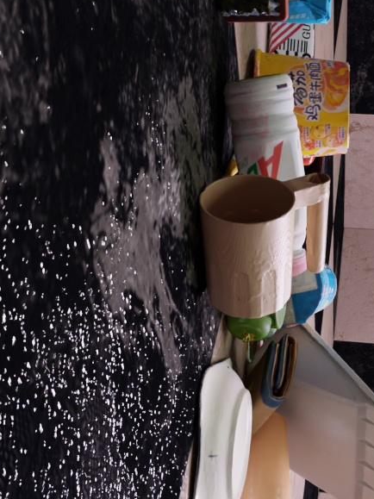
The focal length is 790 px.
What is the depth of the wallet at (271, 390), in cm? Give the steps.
Endpoints: (289, 334), (254, 433)
Real size ≈ 11.9 cm
Size in the image = √((289 − 254)² + (433 − 334)²) = 105 px
Distance = focal length × real size / size in the image = 790 × 11.9 / 105 = 89.5 cm
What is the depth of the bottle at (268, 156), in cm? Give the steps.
Endpoints: (264, 75), (292, 275)
Real size ≈ 19.8 cm
Size in the image = √((292 − 264)² + (275 − 75)²) = 202 px
Distance = focal length × real size / size in the image = 790 × 19.8 / 202 = 77.4 cm
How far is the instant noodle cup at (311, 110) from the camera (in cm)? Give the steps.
Endpoints: (303, 57), (304, 156)
Real size ≈ 11.7 cm
Size in the image = √((304 − 303)² + (156 − 57)²) = 99 px
Distance = focal length × real size / size in the image = 790 × 11.7 / 99 = 93.4 cm
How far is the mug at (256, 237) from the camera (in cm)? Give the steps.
Endpoints: (257, 174), (257, 318)
Real size ≈ 13.0 cm
Size in the image = 318 − 174 = 144 px
Distance = focal length × real size / size in the image = 790 × 13.0 / 144 = 71.3 cm
